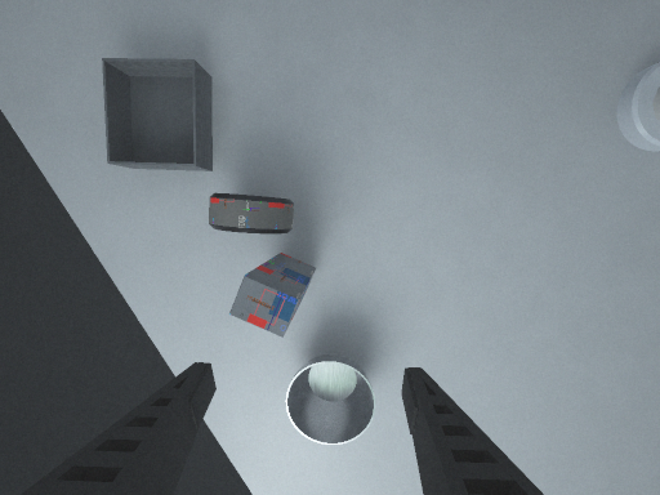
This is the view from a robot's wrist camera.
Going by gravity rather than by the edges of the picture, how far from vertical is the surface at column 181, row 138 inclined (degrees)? 90
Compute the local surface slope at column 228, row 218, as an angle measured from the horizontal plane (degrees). 13
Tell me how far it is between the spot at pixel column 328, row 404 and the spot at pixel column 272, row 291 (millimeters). 217
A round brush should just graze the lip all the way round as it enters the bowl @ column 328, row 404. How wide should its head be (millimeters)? 94
